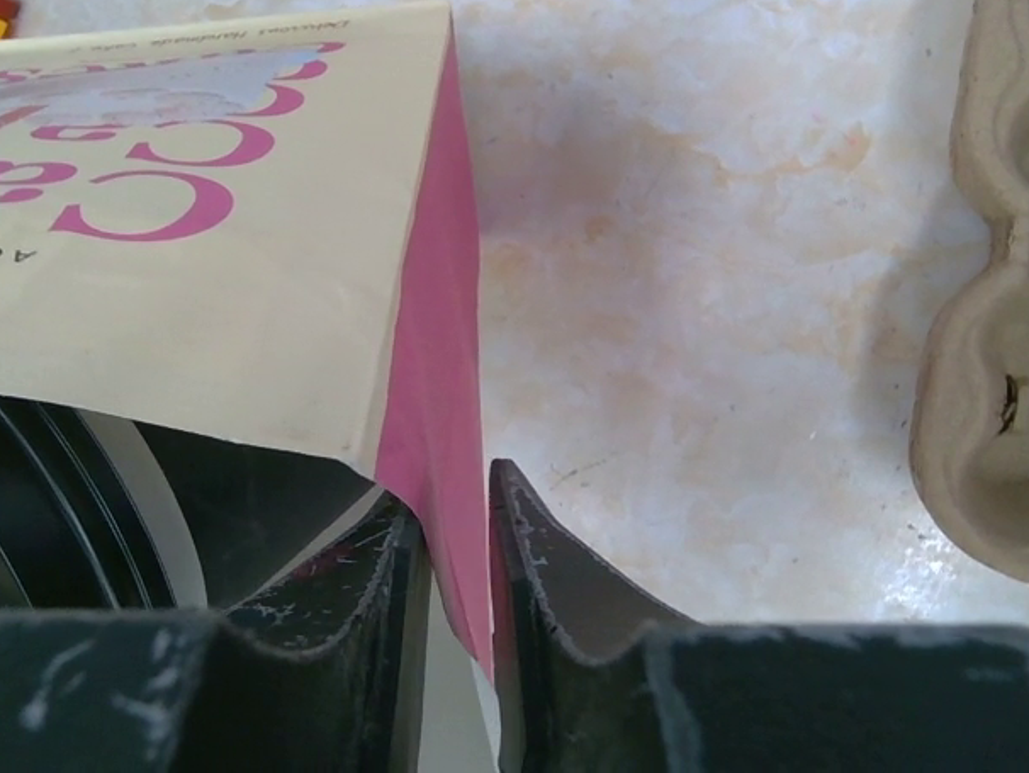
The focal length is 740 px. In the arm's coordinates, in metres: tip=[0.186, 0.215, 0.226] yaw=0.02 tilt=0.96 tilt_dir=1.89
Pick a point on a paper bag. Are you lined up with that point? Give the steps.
Paper bag: pixel (133, 225)
Going straight down, the gripper lands at: (647, 427)
Offset right in the picture ≈ -0.054 m
Offset up in the picture ≈ 0.047 m
Picture right, in the arm's axes = (cos(yaw), sin(yaw)) = (cos(0.02), sin(0.02)) = (1.000, 0.020)
Picture up, in the arm's axes = (-sin(yaw), cos(yaw)) = (-0.020, 1.000)
Move = offset right × picture right + offset up × picture up = -0.054 × (1.000, 0.020) + 0.047 × (-0.020, 1.000) = (-0.055, 0.046) m
Goal = tip + move = (0.186, 0.215) + (-0.055, 0.046) = (0.131, 0.261) m
Distance to move = √((-0.055)² + 0.046²) = 0.072 m
Lined up (within 0.02 m)? 0.072 ≥ 0.02, so no
